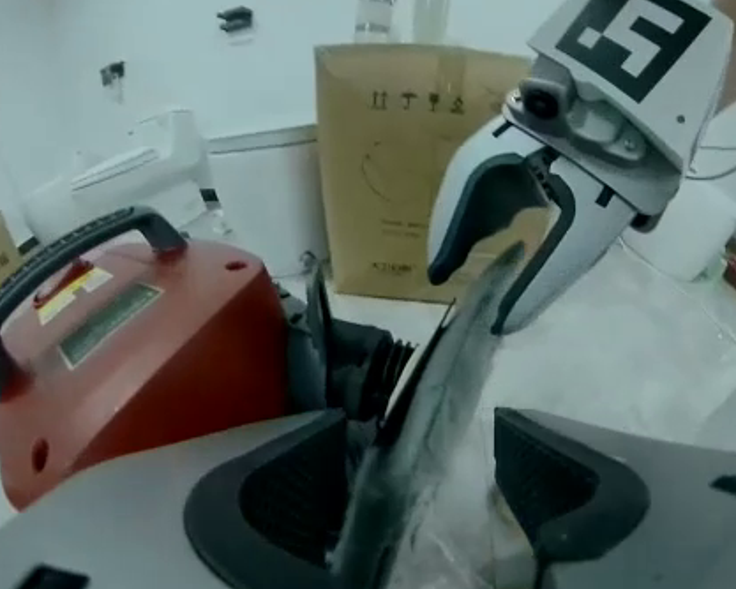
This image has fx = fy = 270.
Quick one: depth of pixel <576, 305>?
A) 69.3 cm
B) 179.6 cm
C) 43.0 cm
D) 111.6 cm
A

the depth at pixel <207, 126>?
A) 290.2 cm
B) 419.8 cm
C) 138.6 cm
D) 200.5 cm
C

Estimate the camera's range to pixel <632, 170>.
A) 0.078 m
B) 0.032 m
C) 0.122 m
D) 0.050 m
A

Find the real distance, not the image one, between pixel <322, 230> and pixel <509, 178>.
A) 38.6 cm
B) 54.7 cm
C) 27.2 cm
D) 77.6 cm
D

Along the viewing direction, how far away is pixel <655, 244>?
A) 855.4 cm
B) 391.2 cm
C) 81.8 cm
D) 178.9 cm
C

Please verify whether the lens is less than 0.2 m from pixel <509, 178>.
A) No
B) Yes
B

